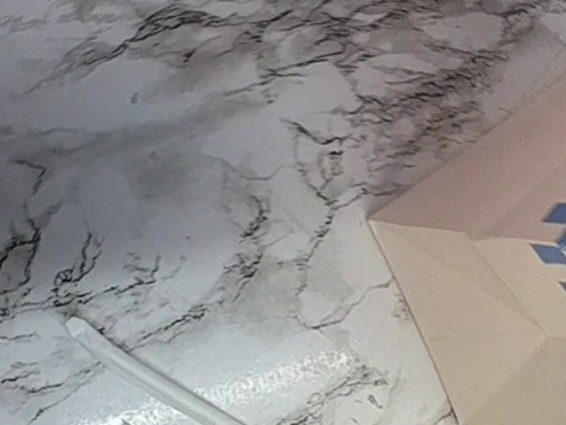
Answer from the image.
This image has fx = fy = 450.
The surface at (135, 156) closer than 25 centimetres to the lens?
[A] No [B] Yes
B
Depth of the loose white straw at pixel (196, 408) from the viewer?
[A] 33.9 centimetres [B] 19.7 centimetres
B
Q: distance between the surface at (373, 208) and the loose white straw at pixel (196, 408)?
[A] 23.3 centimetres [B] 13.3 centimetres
B
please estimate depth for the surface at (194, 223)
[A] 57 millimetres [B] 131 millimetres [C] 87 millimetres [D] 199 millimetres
D
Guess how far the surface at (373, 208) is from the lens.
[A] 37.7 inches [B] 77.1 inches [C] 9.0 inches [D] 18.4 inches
C
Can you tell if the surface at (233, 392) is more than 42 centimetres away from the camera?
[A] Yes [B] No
B
